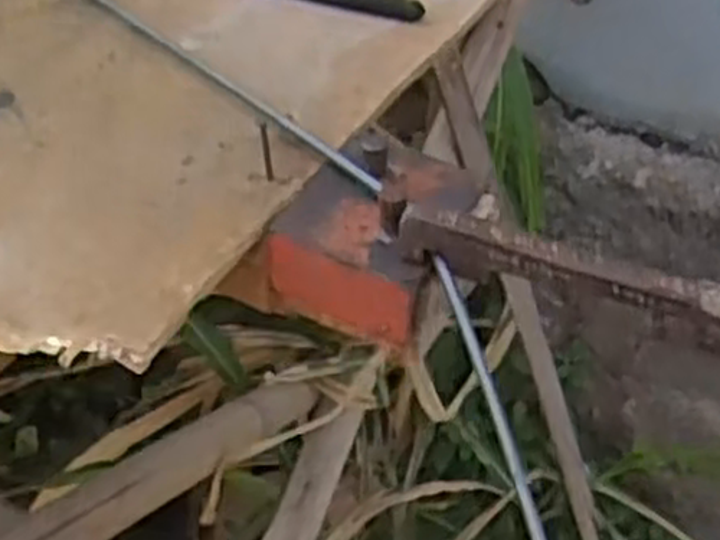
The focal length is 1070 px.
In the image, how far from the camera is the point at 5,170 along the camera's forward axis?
62.3cm

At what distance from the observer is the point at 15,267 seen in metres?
0.572

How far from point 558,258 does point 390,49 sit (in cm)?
23.1

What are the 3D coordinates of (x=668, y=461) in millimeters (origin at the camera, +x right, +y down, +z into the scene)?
(497, 309, 1766)

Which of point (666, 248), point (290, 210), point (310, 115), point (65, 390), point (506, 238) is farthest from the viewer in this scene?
point (65, 390)

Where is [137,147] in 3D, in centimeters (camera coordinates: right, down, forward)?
(-13.4, -7.3, 63.8)

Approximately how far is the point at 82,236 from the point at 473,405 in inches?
44.53

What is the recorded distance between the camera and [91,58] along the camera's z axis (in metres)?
0.693

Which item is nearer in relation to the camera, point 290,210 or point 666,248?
point 290,210

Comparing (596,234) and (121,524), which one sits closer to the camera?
(121,524)

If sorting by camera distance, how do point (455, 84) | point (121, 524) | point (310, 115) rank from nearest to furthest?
point (310, 115) < point (121, 524) < point (455, 84)

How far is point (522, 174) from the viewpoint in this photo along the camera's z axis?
1.498 m

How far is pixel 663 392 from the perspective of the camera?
1721 millimetres

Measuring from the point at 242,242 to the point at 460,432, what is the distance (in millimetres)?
1106

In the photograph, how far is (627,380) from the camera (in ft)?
5.682

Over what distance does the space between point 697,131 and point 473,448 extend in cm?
56.1

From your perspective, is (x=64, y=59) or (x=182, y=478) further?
(x=182, y=478)

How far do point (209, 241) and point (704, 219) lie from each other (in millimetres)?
1079

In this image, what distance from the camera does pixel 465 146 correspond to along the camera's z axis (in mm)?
1262

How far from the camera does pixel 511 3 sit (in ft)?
4.169

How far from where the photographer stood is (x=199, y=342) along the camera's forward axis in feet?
3.928

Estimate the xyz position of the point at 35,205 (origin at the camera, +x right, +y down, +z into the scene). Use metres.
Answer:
(-0.185, -0.037, 0.604)

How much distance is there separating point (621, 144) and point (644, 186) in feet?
0.233
